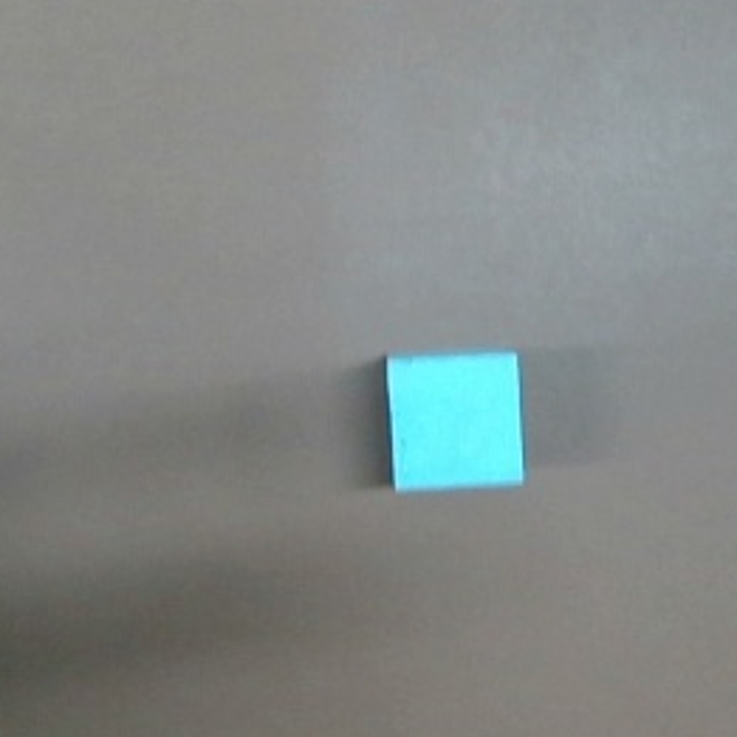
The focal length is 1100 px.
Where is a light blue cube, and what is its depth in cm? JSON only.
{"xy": [456, 402], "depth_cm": 49.1}
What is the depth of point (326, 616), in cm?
56.0
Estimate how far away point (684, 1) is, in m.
0.538
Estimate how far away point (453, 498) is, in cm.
55.6
